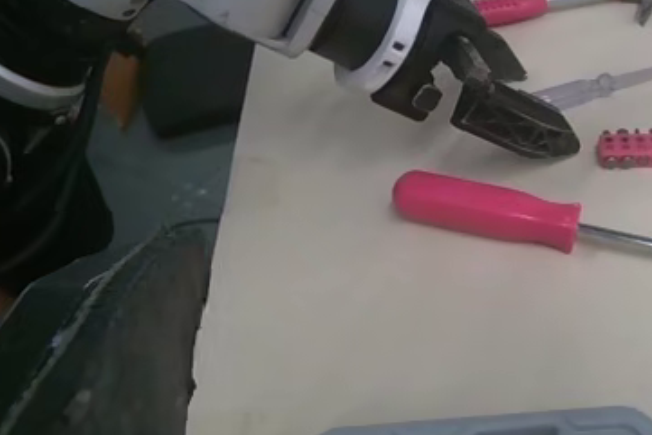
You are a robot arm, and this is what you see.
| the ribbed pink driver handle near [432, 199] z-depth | 330 millimetres. |
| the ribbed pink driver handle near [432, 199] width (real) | 23 millimetres. |
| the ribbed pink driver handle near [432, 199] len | 85 millimetres. |
